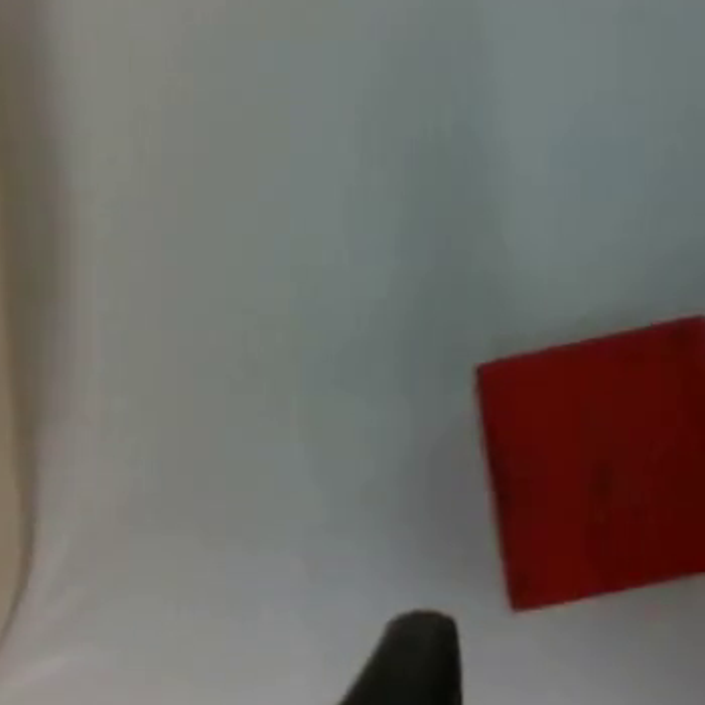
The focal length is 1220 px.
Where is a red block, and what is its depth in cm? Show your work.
Pixel: (615, 462)
Edge pixels: (582, 341), (635, 587)
Size in pixels = √((635 − 582)² + (587 − 341)²) = 252 px
True size ≈ 4.8 cm
Depth = focal length × true size / size in pixels = 1220 × 4.8 / 252 = 23.2 cm
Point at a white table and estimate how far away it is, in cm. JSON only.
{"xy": [478, 89], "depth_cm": 31.0}
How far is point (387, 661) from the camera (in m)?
0.100
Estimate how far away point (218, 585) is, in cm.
29.0
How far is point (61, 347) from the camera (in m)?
0.308
